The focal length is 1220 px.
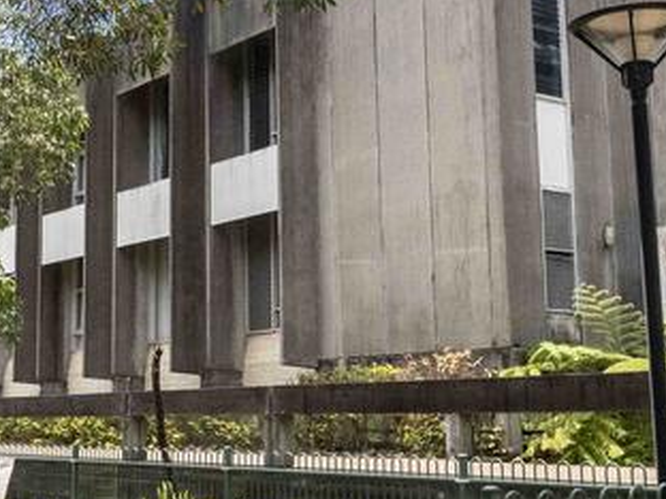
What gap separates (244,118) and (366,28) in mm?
3970

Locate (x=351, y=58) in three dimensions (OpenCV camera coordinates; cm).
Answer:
(30, -320, 2043)

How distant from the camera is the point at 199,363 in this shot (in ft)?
73.9

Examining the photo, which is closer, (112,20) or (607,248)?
(112,20)

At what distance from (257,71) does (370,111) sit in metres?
4.10

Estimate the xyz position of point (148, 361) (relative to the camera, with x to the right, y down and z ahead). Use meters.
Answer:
(-3.78, 2.30, 24.84)

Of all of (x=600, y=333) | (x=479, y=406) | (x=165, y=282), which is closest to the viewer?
(x=479, y=406)

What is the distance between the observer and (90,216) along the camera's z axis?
25478 millimetres

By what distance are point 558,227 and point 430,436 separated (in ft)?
14.2

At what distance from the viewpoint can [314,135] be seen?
21031 millimetres

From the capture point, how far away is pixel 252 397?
12405mm

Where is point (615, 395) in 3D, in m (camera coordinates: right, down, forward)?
(2.11, 1.10, 9.36)

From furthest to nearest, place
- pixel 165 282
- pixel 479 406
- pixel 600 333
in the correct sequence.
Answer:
pixel 165 282 > pixel 600 333 > pixel 479 406

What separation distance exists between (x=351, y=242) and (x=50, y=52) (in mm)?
9563

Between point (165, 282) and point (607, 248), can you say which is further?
point (165, 282)

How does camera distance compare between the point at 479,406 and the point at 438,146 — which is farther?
the point at 438,146

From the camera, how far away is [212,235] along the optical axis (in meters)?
22.5

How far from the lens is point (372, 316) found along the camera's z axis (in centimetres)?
1963

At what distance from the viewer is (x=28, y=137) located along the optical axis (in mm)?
11499

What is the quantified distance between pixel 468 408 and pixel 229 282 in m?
12.5

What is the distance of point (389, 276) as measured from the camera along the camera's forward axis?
19.4 m

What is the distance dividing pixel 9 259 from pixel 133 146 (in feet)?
17.7

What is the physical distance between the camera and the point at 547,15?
1991 centimetres
